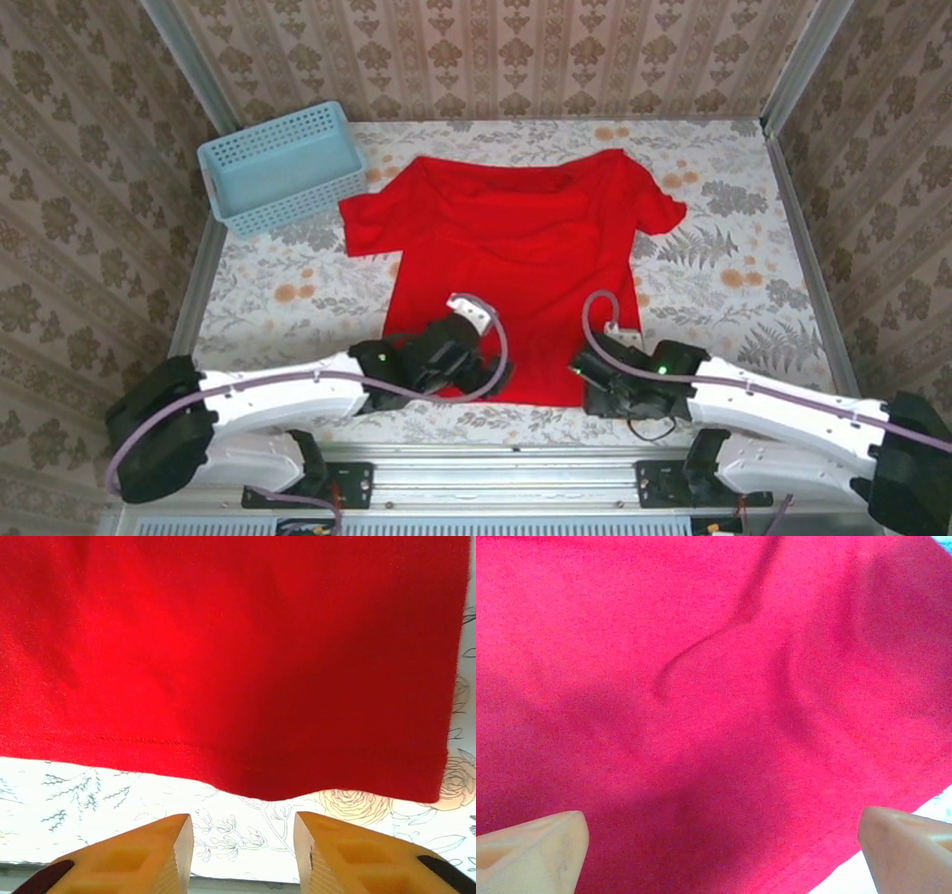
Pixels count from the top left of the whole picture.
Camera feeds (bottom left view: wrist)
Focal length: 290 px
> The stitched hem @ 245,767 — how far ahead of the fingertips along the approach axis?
0.044 meters in the pointing direction.
